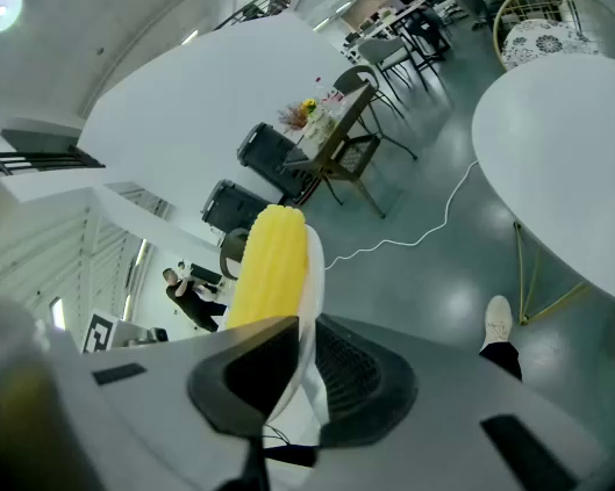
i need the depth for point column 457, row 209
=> Approx. 0.8 meters.
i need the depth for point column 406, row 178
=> Approx. 1.1 meters.
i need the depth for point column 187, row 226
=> Approx. 4.1 meters.
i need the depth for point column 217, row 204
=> Approx. 1.9 meters.
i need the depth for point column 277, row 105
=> Approx. 2.1 meters.
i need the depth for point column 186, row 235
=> Approx. 1.9 meters.
